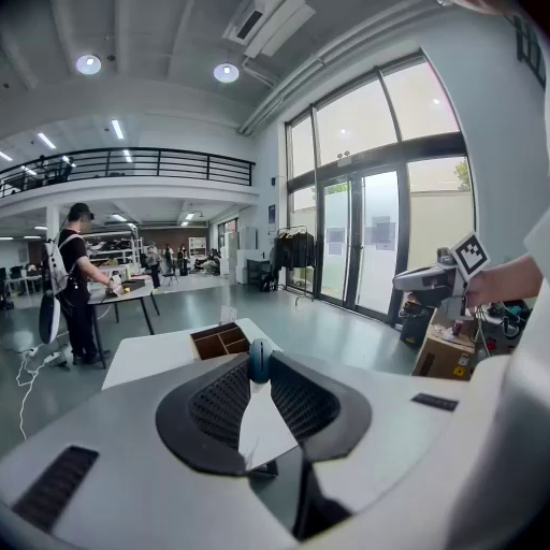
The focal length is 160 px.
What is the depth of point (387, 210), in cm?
197.4
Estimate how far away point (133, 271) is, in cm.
342.5
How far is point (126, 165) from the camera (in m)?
2.889
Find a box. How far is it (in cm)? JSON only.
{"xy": [221, 341], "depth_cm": 55.9}
